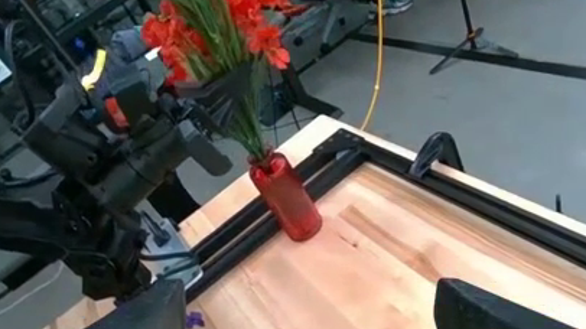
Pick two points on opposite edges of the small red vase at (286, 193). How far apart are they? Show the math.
Actual span ≈ 5.0 cm
Endpoints: (267, 206), (302, 184)
Span in the image = √((302 - 267)² + (206 - 184)²) = 41 px
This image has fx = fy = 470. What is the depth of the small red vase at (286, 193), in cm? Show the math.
Depth = focal length · actual span / span in the image = 470 · 5.0 / 41 = 57.3 cm
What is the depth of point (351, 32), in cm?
317.2
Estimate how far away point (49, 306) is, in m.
2.426
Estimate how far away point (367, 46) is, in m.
2.941
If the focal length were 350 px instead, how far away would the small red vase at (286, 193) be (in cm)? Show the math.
Depth = focal length · actual span / span in the image = 350 · 5.0 / 41 = 42.7 cm
